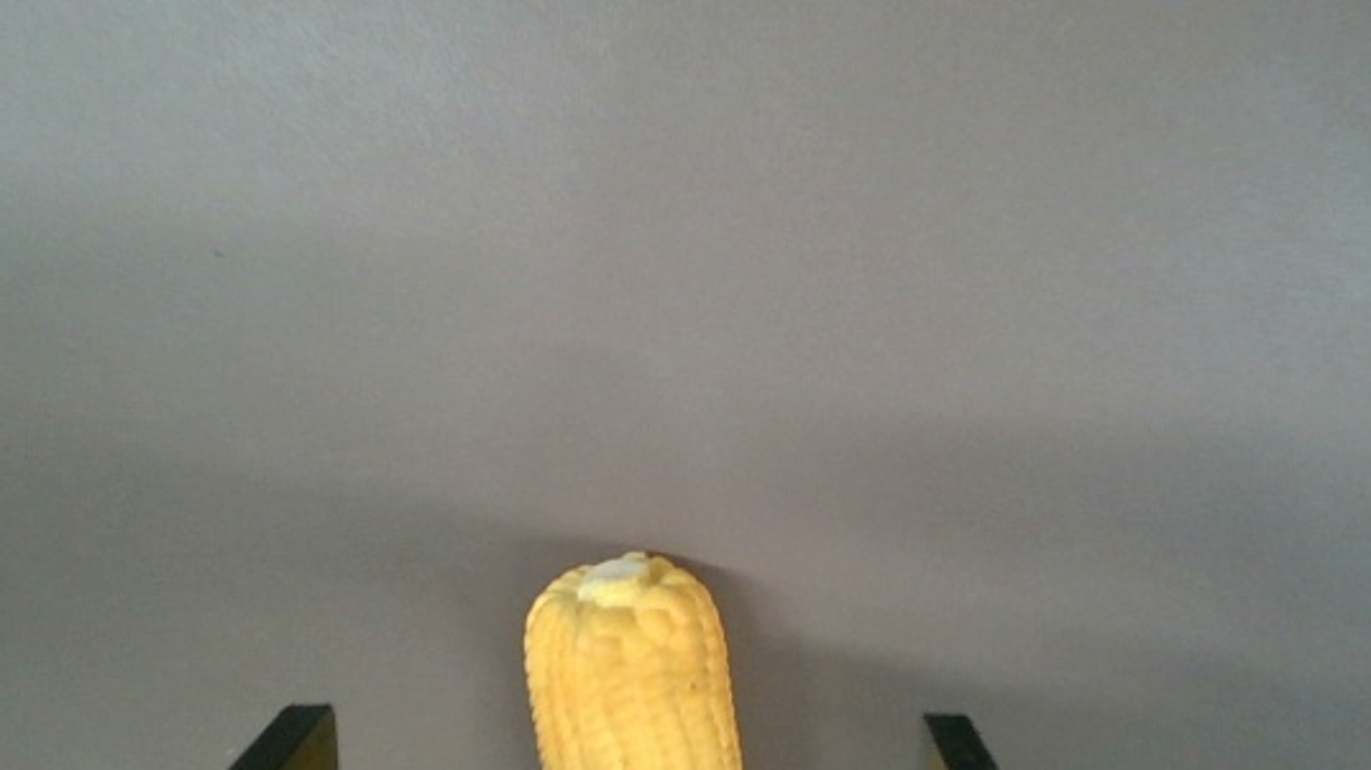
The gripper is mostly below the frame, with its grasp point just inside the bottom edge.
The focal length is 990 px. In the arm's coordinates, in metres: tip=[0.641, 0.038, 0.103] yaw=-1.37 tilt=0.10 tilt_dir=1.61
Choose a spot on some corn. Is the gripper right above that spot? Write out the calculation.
Corn: at (625, 638)
Spot straight below the gripper: (688, 587)
Error right in the image: about -0.014 m
Error up in the image: about -0.009 m
Image right, in the arm's axes = (cos(yaw), sin(yaw)) = (cos(-1.37), sin(-1.37)) = (0.199, -0.980)
Image up, in the arm's axes = (-sin(yaw), cos(yaw)) = (0.980, 0.199)
Move = error right * image right + error up * image up = -0.014 * (0.199, -0.980) + (-0.009) * (0.980, 0.199) = (-0.012, 0.012) m
Goal = tip + move = (0.641, 0.038) + (-0.012, 0.012) = (0.629, 0.050) m
Length of the move = sqrt((-0.012)^2 + 0.012^2) = 0.017 m
Lined up (within 0.02 m)? 0.017 < 0.02, so yes
